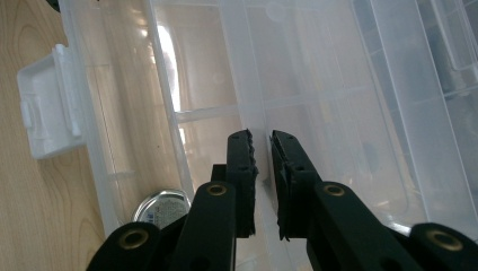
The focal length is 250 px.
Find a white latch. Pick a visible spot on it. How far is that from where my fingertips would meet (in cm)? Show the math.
Where the fingertips would meet: at (257, 149), depth ≈ 11.2 cm
White latch: at (52, 115), depth ≈ 18.0 cm
Ahead = object depth − fingertip depth = 18.0 − 11.2 = 6.8 cm
Right of the fingertips ≈ -14.7 cm
Down from the fingertips ≈ -2.1 cm
Straight-line distance = √(ahead² + right² + down²) = √(6.8² + (-14.7)² + (-2.1)²) = 16.3 cm
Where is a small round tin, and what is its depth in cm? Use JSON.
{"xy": [164, 208], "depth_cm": 23.1}
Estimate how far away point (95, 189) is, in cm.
23.5
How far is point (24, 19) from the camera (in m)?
0.238
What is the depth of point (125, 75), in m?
0.265
